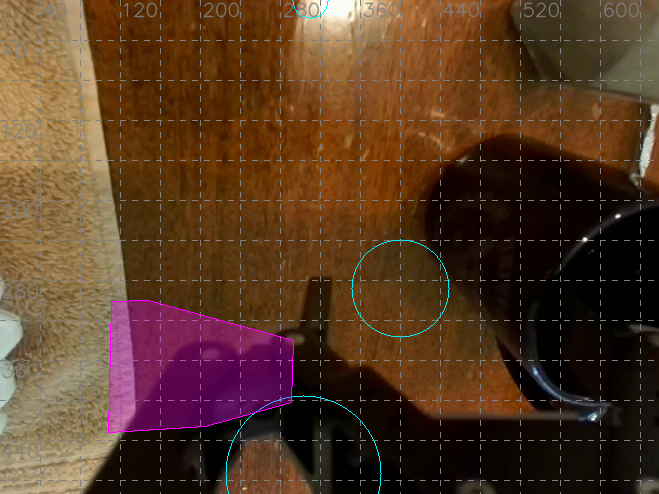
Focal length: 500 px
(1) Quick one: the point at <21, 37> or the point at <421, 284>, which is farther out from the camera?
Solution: the point at <421, 284>
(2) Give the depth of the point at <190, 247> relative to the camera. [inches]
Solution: approx. 9.0 inches
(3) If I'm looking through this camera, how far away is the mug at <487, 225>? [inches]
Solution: approx. 7.7 inches
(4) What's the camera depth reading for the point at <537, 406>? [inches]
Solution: approx. 9.3 inches
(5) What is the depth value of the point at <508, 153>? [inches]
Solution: approx. 8.5 inches
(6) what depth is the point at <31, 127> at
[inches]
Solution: approx. 7.5 inches
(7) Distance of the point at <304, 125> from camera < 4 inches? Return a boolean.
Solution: false
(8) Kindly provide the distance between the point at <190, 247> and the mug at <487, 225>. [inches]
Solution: approx. 5.1 inches
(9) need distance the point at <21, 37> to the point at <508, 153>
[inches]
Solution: approx. 7.5 inches
